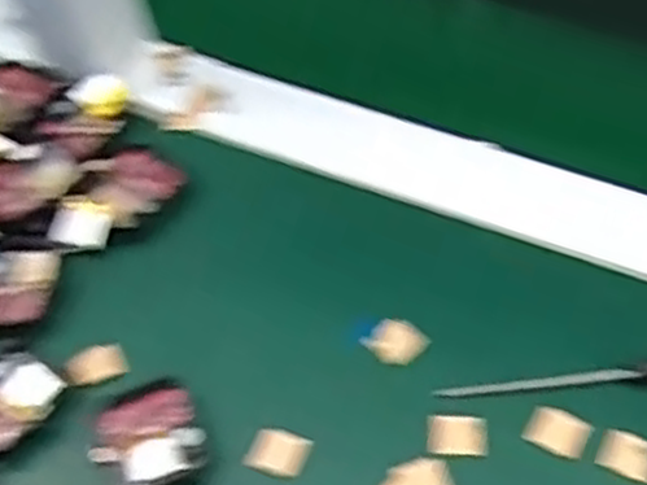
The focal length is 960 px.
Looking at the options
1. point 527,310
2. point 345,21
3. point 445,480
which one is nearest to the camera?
point 445,480

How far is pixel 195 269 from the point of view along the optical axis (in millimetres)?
418

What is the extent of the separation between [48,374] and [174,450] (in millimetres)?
68

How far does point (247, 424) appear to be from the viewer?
1.231ft

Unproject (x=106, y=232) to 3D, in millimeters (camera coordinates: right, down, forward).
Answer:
(-94, -4, 429)

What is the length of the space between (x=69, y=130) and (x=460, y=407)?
0.225m

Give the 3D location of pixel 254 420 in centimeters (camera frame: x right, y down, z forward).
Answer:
(-2.6, 6.9, 37.6)

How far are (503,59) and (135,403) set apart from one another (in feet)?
2.156

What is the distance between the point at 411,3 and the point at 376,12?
0.113 feet

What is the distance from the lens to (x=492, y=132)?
0.963 metres

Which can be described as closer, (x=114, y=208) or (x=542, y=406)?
(x=542, y=406)

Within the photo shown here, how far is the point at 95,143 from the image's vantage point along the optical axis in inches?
17.87

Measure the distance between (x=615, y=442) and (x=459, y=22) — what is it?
2.080 feet

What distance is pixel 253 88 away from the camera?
0.482 metres

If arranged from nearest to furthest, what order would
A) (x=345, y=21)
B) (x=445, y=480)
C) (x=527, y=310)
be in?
(x=445, y=480)
(x=527, y=310)
(x=345, y=21)

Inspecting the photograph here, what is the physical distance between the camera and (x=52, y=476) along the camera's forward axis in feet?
1.208

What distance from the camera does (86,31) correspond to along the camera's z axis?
1.521 ft

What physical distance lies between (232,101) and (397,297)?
0.138 m

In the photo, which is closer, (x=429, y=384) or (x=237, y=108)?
(x=429, y=384)

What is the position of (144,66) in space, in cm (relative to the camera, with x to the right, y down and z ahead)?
(-8.8, -8.7, 48.5)

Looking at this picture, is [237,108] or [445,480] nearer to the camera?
[445,480]

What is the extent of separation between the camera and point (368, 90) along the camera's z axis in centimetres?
93.5

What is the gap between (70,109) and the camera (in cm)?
47.0
